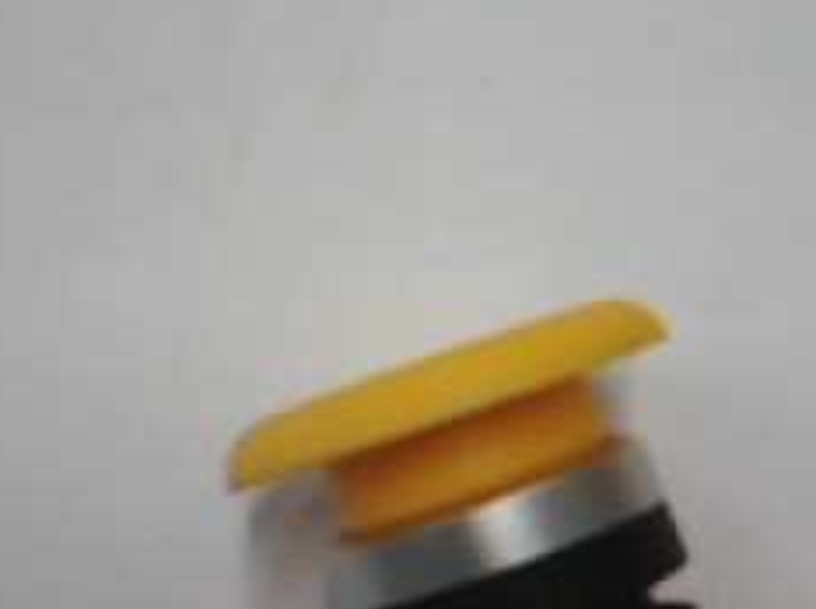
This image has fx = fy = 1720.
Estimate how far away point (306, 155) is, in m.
0.161
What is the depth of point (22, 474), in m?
0.157
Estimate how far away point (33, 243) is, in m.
0.158
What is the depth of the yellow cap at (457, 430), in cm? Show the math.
Physical size ~ 1.1 cm
Endpoints: (430, 359), (482, 497)
Size in pixels = sqrt((482 - 430)**2 + (497 - 359)**2) = 147 px
Distance = focal length * physical size / size in pixels = 1720 * 1.1 / 147 = 12.9 cm
